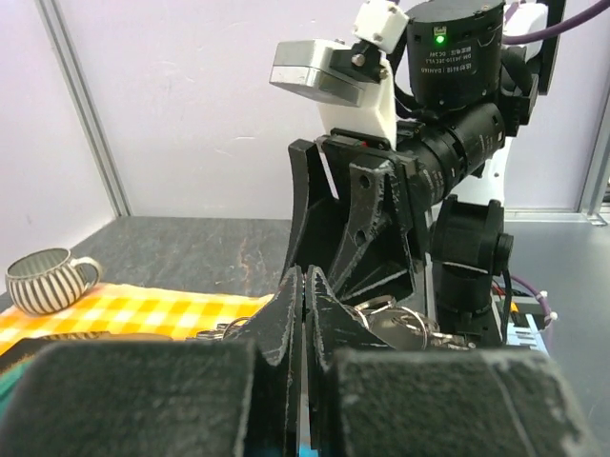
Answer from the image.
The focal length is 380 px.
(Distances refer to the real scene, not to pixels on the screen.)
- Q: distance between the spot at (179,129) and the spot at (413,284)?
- 0.712 m
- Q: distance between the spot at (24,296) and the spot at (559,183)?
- 0.906 m
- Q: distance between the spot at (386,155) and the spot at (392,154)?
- 0.003 m
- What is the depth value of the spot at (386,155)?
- 0.199 m
